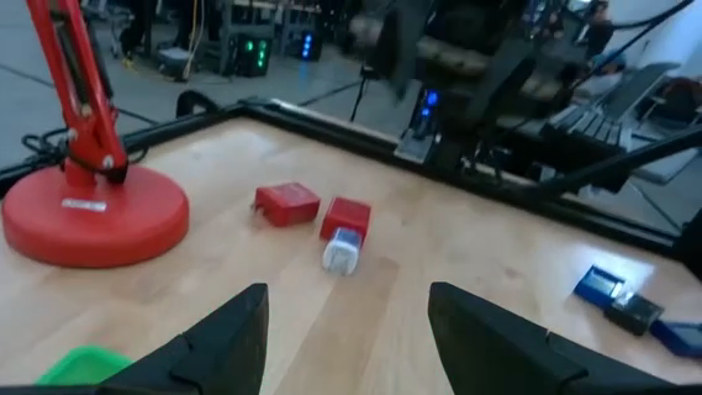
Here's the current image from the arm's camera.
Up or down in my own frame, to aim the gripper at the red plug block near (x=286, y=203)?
Move the gripper down.
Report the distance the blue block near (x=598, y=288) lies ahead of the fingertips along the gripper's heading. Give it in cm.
26.9 cm along the approach axis.
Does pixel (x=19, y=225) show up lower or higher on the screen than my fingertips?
Pixel (x=19, y=225) is higher in the picture.
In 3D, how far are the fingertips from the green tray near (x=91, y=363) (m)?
The gap is 0.130 m.
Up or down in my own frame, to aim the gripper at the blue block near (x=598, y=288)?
In the gripper's own frame, the vertical direction toward the blue block near (x=598, y=288) is down.
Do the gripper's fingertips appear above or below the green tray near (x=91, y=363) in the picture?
In the picture, the gripper's fingertips are above the green tray near (x=91, y=363).
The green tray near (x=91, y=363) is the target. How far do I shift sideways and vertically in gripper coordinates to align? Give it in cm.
You'd move 10.6 cm to the left and 6.0 cm down.
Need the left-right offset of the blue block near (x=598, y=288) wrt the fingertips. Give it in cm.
Just about 28.9 cm to the right.
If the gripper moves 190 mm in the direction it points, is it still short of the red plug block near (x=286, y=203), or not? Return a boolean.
True
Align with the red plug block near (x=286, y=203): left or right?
Left for the red plug block near (x=286, y=203).
